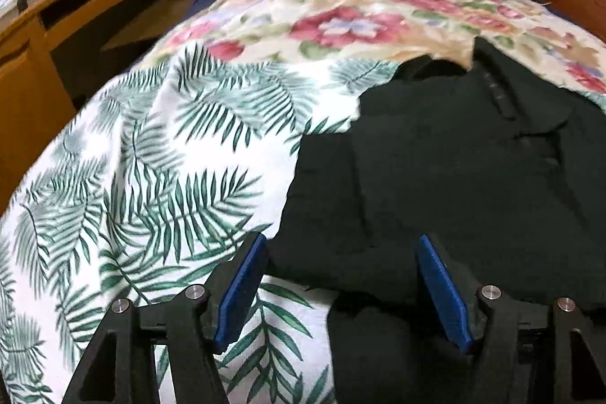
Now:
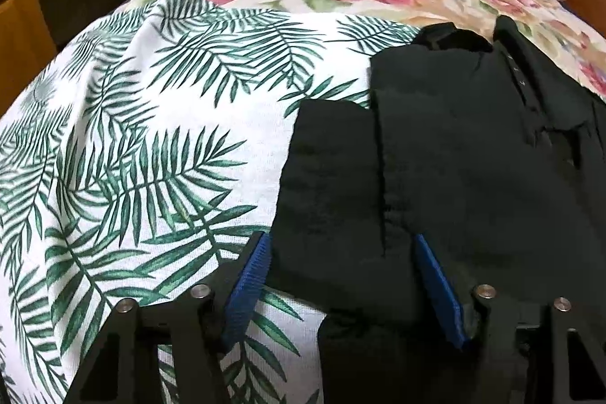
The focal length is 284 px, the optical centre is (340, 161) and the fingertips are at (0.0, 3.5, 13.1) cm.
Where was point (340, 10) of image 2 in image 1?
[331, 56]
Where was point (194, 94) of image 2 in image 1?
[215, 142]
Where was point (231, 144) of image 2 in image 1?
[250, 180]
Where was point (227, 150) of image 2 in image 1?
[247, 185]
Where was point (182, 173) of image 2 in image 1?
[212, 205]
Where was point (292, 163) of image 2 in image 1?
[295, 182]
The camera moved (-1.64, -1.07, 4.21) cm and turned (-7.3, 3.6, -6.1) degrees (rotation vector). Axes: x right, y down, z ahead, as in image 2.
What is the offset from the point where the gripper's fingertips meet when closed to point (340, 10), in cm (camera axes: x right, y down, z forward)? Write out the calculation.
Same point in image 1: (331, 56)
Lens distortion: large, but it has little effect on this depth
Without the rotation = (331, 56) rotated by (7.3, -3.6, 6.1) degrees = (326, 11)
Parallax in x = 326 - 340 = -14 px
Pixels from centre = 326 - 340 = -14 px
Depth = (focal length * move right - pixels from centre * move ahead) / parallax = (284 * (-1.64) - (-14) * 4.21) / (-14) = (-465.76 - (-58.94)) / (-14) = -406.82 / (-14) = 29.1 cm
Right of the camera ≈ 0.0 cm
Down from the camera ≈ -17.2 cm
Offset = (right, down, depth) - fingertips = (0.0, -17.2, 29.1) - (0.0, 3.5, 13.1) = (0.0, -20.7, 16.0) cm
Between the fingers? no
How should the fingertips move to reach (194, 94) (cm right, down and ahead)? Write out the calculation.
Same point in image 1: (215, 142)
Lens distortion: too large to triangulate
Depth by eye ≈ 17.7 cm
Right of the camera ≈ -10.3 cm
Down from the camera ≈ -4.7 cm
Offset = (right, down, depth) - fingertips = (-10.3, -4.7, 17.7) - (0.0, 3.5, 13.1) = (-10.3, -8.2, 4.6) cm
Between the fingers? no
